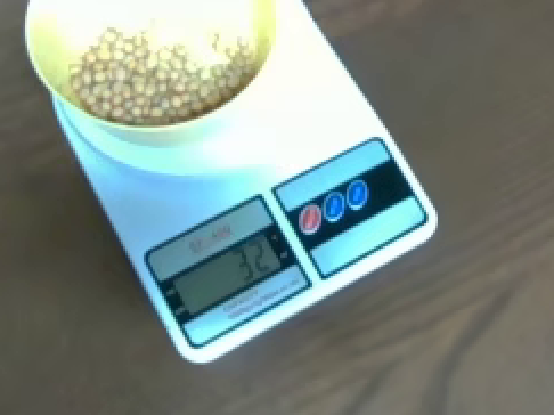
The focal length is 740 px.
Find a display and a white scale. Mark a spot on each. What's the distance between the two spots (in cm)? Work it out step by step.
Display: pixel (240, 265), depth ≈ 37.5 cm
White scale: pixel (261, 213), depth ≈ 38.3 cm
Gap in the image plane ≈ 2.8 cm
Depth gap = 38.3 − 37.5 = 0.8 cm
Distance = √(gap in the image plane² + depth gap²) = √(2.8² + 0.8²) = 2.9 cm
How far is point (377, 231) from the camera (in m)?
0.391
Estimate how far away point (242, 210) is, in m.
0.382
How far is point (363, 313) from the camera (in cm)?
39.0
